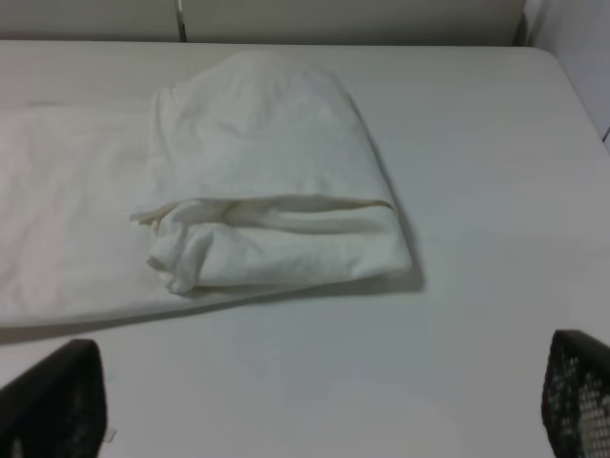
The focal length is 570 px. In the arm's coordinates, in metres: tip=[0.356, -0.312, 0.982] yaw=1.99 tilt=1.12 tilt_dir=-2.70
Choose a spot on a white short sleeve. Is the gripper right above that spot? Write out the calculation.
White short sleeve: pixel (277, 182)
Spot straight below the gripper: below the image
Offset right in the image ≈ -0.035 m
Offset up in the image ≈ 0.296 m
Image right, in the arm's axes = (cos(yaw), sin(yaw)) = (cos(1.99), sin(1.99)) = (-0.407, 0.913)
Image up, in the arm's axes = (-sin(yaw), cos(yaw)) = (-0.913, -0.407)
Move = offset right · image right + offset up · image up = -0.035 · (-0.407, 0.913) + 0.296 · (-0.913, -0.407) = (-0.256, -0.152) m
New position = tip + move = (0.356, -0.312) + (-0.256, -0.152) = (0.100, -0.464) m
Distance to move = √((-0.256)² + (-0.152)²) = 0.298 m
Lined up (within 0.02 m)? 0.298 ≥ 0.02, so no
